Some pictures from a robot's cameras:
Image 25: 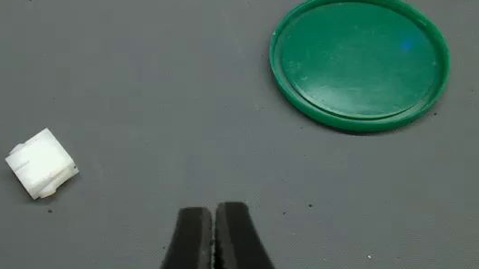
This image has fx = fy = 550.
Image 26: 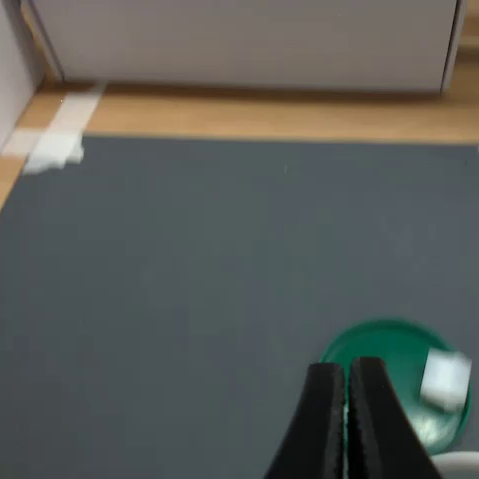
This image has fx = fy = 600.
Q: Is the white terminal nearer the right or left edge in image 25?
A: left
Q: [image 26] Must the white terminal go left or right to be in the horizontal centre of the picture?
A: left
